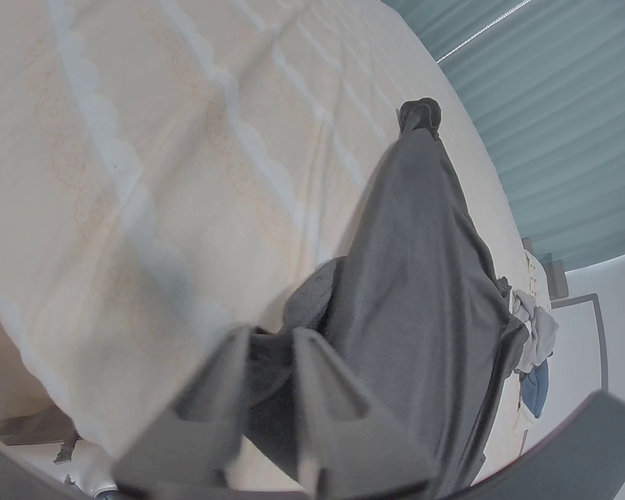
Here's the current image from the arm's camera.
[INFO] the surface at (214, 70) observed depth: 10.8 centimeters.
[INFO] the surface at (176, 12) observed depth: 9.2 centimeters.
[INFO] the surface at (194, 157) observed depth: 9.6 centimeters.
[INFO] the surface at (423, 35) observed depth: 100.1 centimeters.
